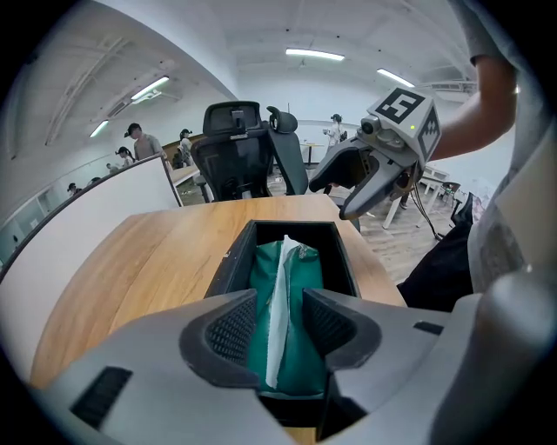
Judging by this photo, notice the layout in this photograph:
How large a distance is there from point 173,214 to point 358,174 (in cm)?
61.5

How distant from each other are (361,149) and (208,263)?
13.59 inches

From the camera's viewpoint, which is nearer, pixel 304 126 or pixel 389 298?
pixel 389 298

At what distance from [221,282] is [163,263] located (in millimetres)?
256

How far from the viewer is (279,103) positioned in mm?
2913

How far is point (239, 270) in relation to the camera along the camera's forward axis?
0.138 metres

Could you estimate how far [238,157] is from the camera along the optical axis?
0.724 m

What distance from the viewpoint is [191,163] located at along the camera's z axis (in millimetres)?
2947

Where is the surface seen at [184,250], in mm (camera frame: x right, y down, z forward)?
(-233, 70, 283)

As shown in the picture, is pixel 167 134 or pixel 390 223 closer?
pixel 390 223

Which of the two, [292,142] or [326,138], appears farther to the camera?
[326,138]

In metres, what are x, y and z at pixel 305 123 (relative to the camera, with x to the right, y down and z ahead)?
(0.799, -2.901, 3.261)

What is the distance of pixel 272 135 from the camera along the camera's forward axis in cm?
63.1

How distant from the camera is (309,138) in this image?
11.450ft

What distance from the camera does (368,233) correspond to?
1.351 m

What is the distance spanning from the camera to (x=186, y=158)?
9.418 ft

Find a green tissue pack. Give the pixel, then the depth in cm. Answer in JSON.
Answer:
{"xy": [298, 279], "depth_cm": 12.6}

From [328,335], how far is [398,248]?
1.644 metres
